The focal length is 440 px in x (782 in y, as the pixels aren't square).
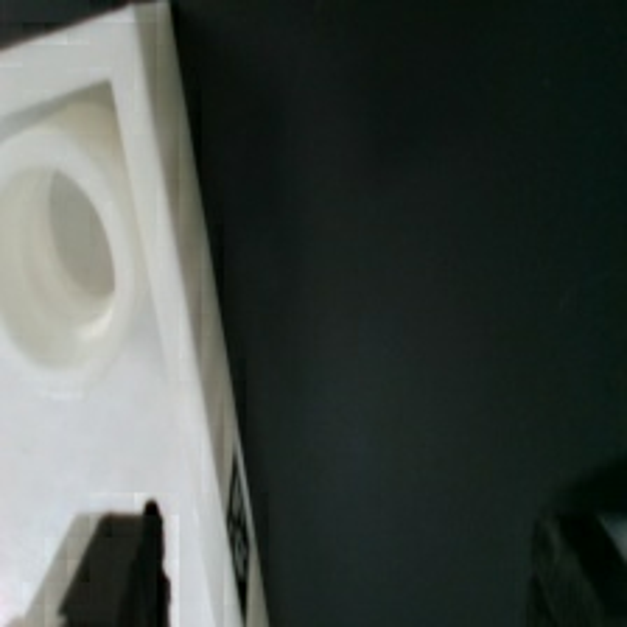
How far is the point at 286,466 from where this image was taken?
14.0cm

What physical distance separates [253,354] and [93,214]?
47 millimetres

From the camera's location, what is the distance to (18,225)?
0.337 feet

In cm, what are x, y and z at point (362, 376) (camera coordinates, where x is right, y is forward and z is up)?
(1.4, 13.7, -1.2)

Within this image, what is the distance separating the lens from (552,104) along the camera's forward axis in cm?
12.6

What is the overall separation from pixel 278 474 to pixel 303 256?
42mm

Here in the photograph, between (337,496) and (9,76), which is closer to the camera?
(9,76)

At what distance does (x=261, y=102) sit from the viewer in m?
0.117

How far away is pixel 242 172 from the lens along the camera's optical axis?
0.395 feet

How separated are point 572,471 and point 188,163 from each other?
0.137m

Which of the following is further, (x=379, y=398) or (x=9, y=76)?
(x=379, y=398)

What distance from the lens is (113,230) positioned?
9.3 centimetres

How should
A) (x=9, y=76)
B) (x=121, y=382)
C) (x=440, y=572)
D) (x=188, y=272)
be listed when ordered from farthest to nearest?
1. (x=440, y=572)
2. (x=121, y=382)
3. (x=188, y=272)
4. (x=9, y=76)

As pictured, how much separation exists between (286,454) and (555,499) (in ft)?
0.309

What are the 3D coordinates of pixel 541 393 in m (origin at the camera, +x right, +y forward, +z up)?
(0.073, 0.145, -0.016)

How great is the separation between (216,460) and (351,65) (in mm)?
67

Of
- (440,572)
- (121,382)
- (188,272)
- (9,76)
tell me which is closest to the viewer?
(9,76)

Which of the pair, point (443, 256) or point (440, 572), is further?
point (440, 572)

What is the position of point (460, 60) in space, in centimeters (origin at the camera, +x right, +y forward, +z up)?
(3.9, 12.0, 3.8)

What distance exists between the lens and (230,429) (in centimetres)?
12.9

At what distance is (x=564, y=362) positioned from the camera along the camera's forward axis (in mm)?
143

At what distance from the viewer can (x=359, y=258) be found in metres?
0.129

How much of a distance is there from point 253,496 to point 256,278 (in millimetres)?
41
